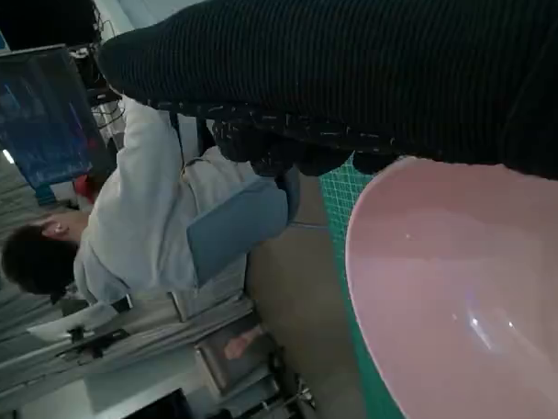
The distance of the seated person seen at (x=136, y=221) from the glove seen at (x=366, y=73) is about 0.898 metres.
Seen from the camera, the bowl seen at (x=467, y=294) lies at a depth of 0.222 metres.
The camera sees the glove seen at (x=366, y=73) at a depth of 0.061 metres.
The estimated depth of the seated person seen at (x=136, y=221) from the camera is 0.882 metres.
The 3D distance between the surface at (x=425, y=222) and the surface at (x=185, y=204) comes to 0.801 metres.
The camera is separated from the surface at (x=531, y=397) by 0.196 metres.
The depth at the surface at (x=425, y=222) is 0.202 metres.
Taking depth into account, the bowl seen at (x=467, y=294) and the surface at (x=531, y=397) are 0.058 metres apart.
